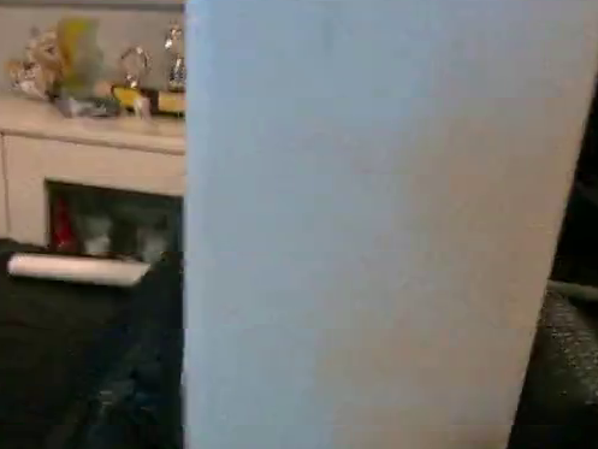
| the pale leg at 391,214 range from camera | 5.6 cm |
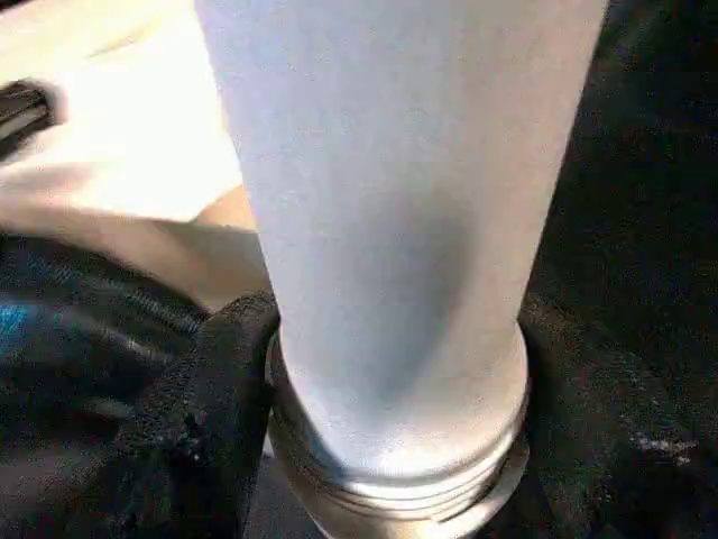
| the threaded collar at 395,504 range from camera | 8.0 cm |
